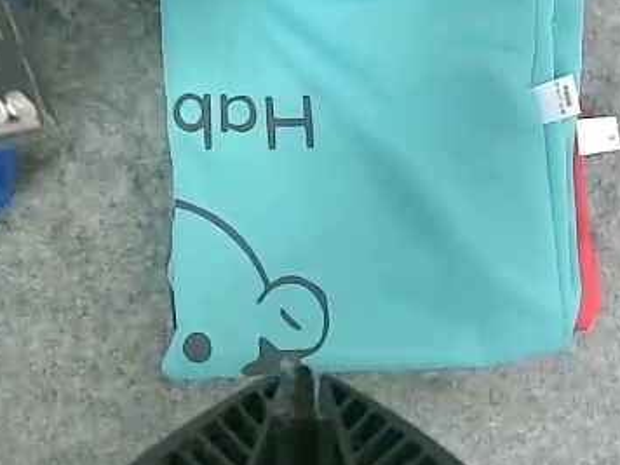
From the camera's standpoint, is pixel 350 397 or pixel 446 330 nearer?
pixel 350 397

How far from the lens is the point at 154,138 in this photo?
0.297 metres

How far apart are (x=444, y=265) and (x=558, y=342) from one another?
0.048 meters

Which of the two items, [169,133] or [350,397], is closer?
[350,397]

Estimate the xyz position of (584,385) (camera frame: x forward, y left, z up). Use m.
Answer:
(0.323, -0.114, -0.064)

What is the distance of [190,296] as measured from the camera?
0.884 ft

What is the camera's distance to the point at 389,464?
0.361ft

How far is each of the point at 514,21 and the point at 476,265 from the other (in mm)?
87

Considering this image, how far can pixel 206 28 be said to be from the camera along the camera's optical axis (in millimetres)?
274

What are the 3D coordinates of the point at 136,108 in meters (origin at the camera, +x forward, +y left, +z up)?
(0.297, 0.064, 0.046)

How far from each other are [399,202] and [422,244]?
0.017m

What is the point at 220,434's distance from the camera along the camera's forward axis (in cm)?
11.8

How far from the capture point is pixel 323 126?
276 mm

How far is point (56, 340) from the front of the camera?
28.6 cm

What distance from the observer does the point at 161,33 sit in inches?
11.84

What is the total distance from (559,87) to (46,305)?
19.6 centimetres

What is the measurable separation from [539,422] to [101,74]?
21.9cm

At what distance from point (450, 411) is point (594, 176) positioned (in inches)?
4.64

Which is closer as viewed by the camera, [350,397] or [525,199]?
[350,397]

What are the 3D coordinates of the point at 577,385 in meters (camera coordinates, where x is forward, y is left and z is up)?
(0.322, -0.111, -0.064)

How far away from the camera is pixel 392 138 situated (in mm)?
275
